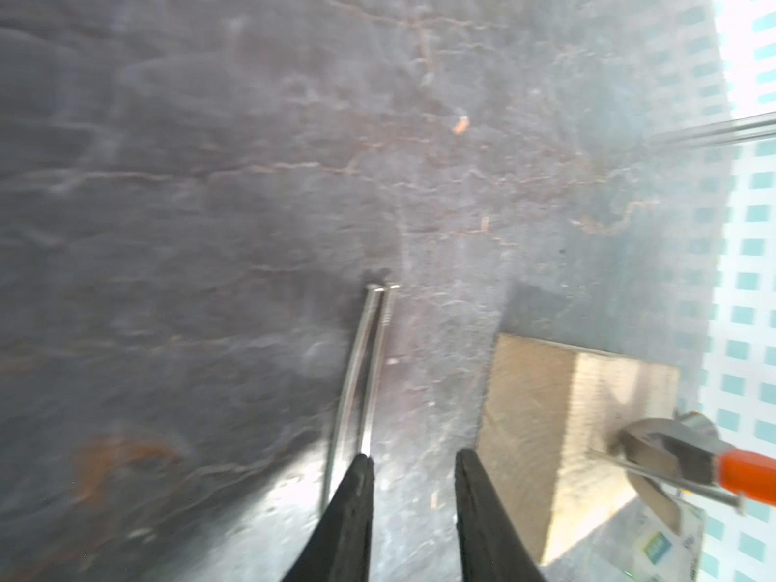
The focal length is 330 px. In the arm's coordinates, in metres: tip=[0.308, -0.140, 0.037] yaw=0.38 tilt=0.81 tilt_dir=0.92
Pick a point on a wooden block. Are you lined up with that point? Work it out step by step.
Wooden block: pixel (549, 434)
Going straight down, the gripper lands at: (366, 439)
Error right in the image ≈ 0.065 m
Error up in the image ≈ -0.009 m
Image right, in the arm's axes = (cos(yaw), sin(yaw)) = (cos(0.38), sin(0.38)) = (0.929, 0.371)
Image up, in the arm's axes = (-sin(yaw), cos(yaw)) = (-0.371, 0.929)
Move = error right × image right + error up × image up = 0.065 × (0.929, 0.371) + (-0.009) × (-0.371, 0.929) = (0.064, 0.016) m
Goal = tip + move = (0.308, -0.140) + (0.064, 0.016) = (0.372, -0.124) m
Distance to move = √(0.064² + 0.016²) = 0.066 m
Lined up (within 0.02 m)? 0.066 ≥ 0.02, so no
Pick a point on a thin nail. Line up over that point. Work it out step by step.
Thin nail: pixel (605, 456)
Going straight down, the gripper lands at: (366, 439)
Error right in the image ≈ 0.103 m
Error up in the image ≈ -0.029 m
Image right, in the arm's axes = (cos(yaw), sin(yaw)) = (cos(0.38), sin(0.38)) = (0.929, 0.371)
Image up, in the arm's axes = (-sin(yaw), cos(yaw)) = (-0.371, 0.929)
Move = error right × image right + error up × image up = 0.103 × (0.929, 0.371) + (-0.029) × (-0.371, 0.929) = (0.106, 0.011) m
Goal = tip + move = (0.308, -0.140) + (0.106, 0.011) = (0.414, -0.129) m
Distance to move = √(0.106² + 0.011²) = 0.107 m
Lined up to begin with (within 0.02 m)? 0.107 ≥ 0.02, so no
